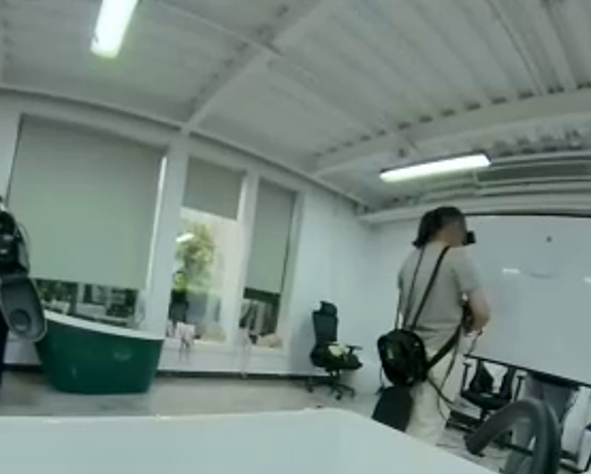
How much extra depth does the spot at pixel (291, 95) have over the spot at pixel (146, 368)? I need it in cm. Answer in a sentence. The distance from the camera to the spot at pixel (291, 95) exceeds that to the spot at pixel (146, 368) by 86 cm.
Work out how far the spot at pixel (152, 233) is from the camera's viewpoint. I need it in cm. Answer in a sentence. From where the picture was taken, the spot at pixel (152, 233) is about 342 cm away.
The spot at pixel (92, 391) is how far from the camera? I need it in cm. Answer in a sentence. Seen from the camera, the spot at pixel (92, 391) lies at a depth of 207 cm.
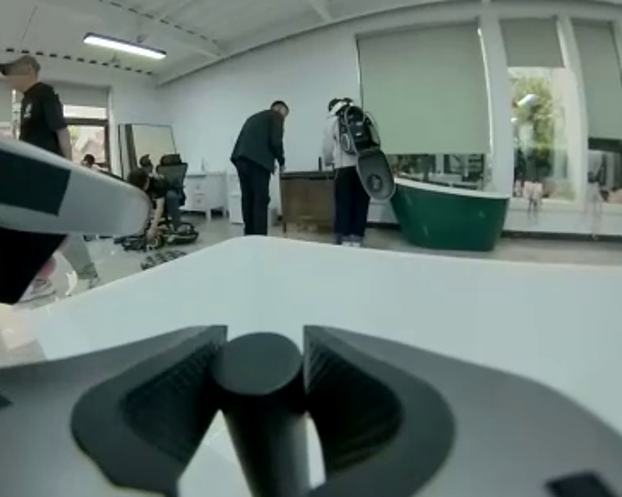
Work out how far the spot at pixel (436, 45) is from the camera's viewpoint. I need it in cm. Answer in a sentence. From where the picture was taken, the spot at pixel (436, 45) is about 248 cm away.
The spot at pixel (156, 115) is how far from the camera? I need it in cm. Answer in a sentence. Seen from the camera, the spot at pixel (156, 115) lies at a depth of 402 cm.
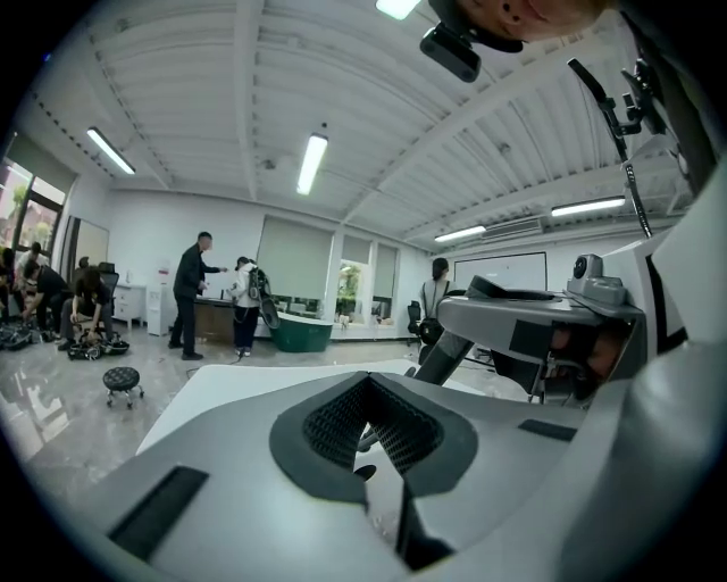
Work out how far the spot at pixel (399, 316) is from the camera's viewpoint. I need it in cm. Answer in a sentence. From where the picture was taken, the spot at pixel (399, 316) is about 467 cm away.
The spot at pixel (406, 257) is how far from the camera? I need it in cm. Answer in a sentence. Seen from the camera, the spot at pixel (406, 257) lies at a depth of 480 cm.
